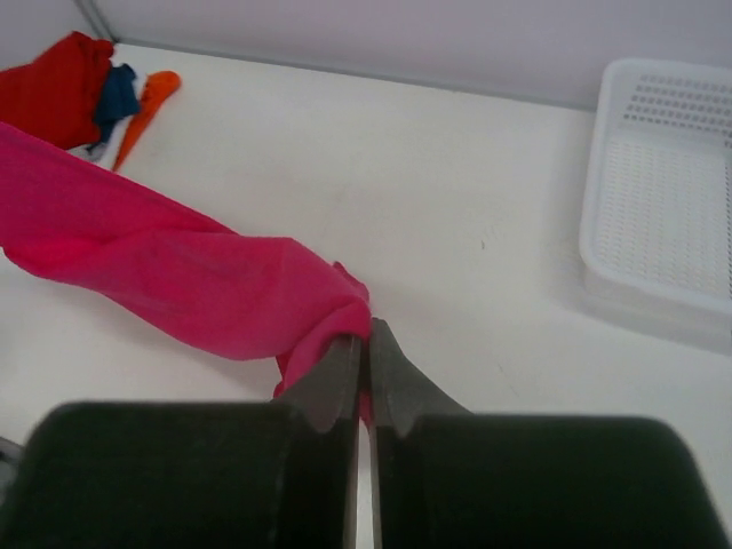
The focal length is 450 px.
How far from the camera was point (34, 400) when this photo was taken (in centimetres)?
54.0

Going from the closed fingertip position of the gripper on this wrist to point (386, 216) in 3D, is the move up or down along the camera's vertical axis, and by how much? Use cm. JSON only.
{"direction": "up", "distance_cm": 10.7}

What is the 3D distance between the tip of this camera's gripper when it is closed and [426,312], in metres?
0.404

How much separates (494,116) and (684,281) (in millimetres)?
361

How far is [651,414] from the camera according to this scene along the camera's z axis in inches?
18.35

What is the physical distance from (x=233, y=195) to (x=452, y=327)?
381 millimetres

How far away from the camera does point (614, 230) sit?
0.585 meters

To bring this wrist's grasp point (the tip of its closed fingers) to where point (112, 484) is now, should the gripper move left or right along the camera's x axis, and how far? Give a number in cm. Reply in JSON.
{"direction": "left", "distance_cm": 1.6}

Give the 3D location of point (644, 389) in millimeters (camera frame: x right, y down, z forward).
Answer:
(300, 118, 479)

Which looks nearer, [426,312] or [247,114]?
[426,312]

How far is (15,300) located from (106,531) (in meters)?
0.755

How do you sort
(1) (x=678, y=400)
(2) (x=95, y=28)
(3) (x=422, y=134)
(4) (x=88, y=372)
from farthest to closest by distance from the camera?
(2) (x=95, y=28) > (3) (x=422, y=134) > (4) (x=88, y=372) > (1) (x=678, y=400)

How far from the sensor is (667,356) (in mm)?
495

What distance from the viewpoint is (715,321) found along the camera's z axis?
0.496 meters

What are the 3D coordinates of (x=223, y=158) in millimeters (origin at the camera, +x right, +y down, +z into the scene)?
(-231, -196, 714)

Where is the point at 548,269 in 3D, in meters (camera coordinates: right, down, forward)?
(0.229, -0.014, 0.562)

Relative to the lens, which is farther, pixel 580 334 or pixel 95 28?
pixel 95 28

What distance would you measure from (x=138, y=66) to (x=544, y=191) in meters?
0.791

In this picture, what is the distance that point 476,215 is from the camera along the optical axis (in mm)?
612

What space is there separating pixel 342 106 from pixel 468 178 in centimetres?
25.7

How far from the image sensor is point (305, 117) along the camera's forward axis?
2.436 ft

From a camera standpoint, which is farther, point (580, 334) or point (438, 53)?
point (438, 53)

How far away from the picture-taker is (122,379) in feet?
1.781

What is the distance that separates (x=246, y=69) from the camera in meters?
0.824

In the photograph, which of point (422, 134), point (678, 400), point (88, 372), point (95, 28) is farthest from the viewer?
point (95, 28)

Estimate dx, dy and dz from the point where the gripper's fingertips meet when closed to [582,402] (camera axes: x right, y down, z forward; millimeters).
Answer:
(233, 114, 328)

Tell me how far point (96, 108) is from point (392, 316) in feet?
1.818
